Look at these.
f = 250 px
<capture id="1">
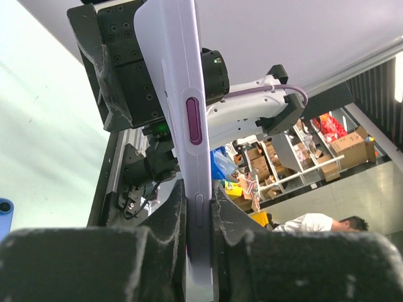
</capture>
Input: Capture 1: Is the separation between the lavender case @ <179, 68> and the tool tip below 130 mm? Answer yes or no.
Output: yes
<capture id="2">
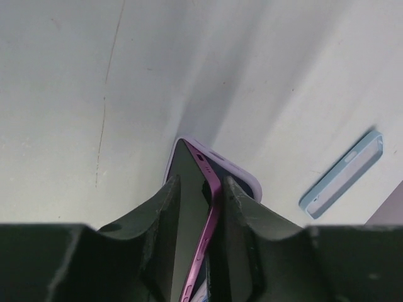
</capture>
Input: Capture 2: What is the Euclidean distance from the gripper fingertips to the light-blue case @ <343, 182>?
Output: 313 mm
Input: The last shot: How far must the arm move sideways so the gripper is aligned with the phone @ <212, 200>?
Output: right: 6 mm
